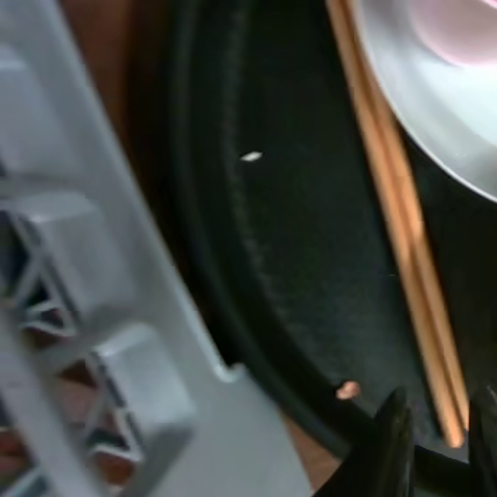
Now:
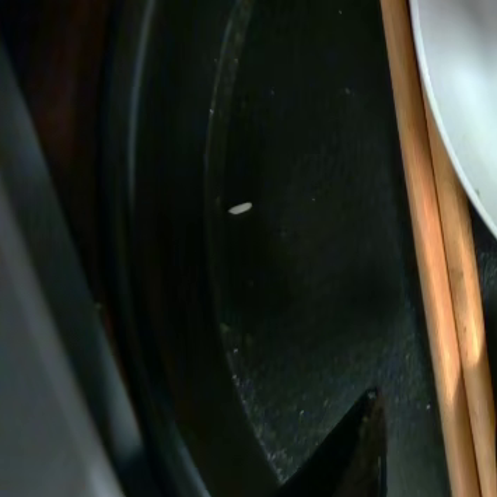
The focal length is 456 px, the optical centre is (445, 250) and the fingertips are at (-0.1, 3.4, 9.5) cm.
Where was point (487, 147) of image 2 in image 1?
[410, 100]
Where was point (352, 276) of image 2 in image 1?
[331, 195]
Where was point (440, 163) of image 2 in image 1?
[382, 113]
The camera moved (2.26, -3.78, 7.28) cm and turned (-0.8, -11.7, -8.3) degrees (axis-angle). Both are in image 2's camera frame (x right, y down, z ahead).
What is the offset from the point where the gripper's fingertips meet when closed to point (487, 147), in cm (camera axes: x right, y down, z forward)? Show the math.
Match in image 1: (410, 100)
Lens distortion: small
Without the rotation = (410, 100) rotated by (0.8, 11.7, 8.3) degrees = (526, 95)
Disparity in y = 95 - 147 = -52 px
Pixels from centre = 95 - 250 = -155 px
Depth = (focal length · move down - pixels from centre · move ahead) / disparity = (456 · (-3.78) - (-155) · 7.28) / (-52) = (-1723.68 - (-1128.4)) / (-52) = -595.28 / (-52) = 11.4 cm
Right of the camera = (x - centre x) · depth / focal length = (487 - 445) · 11.4 / 456 = 1.1 cm
Down from the camera = (y - centre y) · depth / focal length = (147 - 250) · 11.4 / 456 = -2.6 cm
From the fingertips = (right, down, depth) - fingertips = (1.1, -2.6, 11.4) - (-0.1, 3.4, 9.5) = (1.2, -6.0, 1.9) cm
Between the fingers? no
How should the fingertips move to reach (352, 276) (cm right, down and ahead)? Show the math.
Match in image 1: (331, 195)
Lens distortion: small
Without the rotation = (331, 195) rotated by (0.8, 11.7, 8.3) degrees = (435, 181)
Disparity in y = 181 - 276 = -95 px
Pixels from centre = 181 - 250 = -69 px
Depth = (focal length · move down - pixels from centre · move ahead) / disparity = (456 · (-3.78) - (-69) · 7.28) / (-95) = (-1723.68 - (-502.32)) / (-95) = -1221.36 / (-95) = 12.9 cm
Right of the camera = (x - centre x) · depth / focal length = (352 - 445) · 12.9 / 456 = -2.6 cm
Down from the camera = (y - centre y) · depth / focal length = (276 - 250) · 12.9 / 456 = 0.7 cm
From the fingertips = (right, down, depth) - fingertips = (-2.6, 0.7, 12.9) - (-0.1, 3.4, 9.5) = (-2.5, -2.7, 3.4) cm
Between the fingers? no
